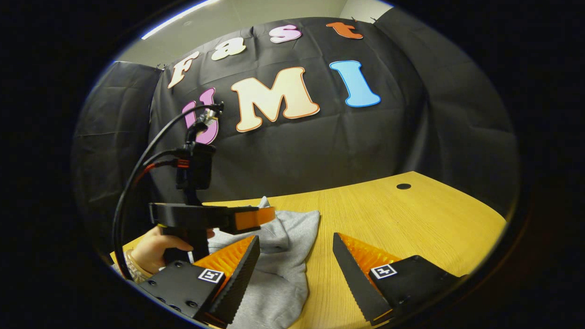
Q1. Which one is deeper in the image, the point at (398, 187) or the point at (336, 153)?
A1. point at (336, 153)

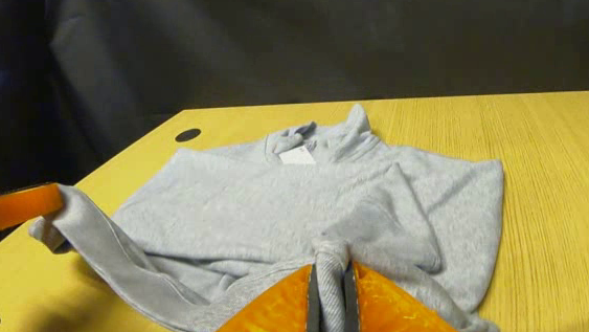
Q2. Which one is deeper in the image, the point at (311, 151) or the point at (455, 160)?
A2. point at (311, 151)

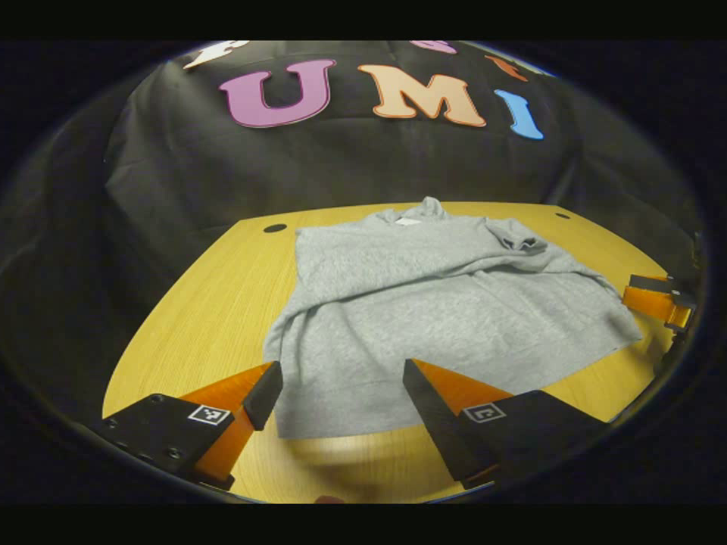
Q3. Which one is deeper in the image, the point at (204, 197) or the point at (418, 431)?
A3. point at (204, 197)

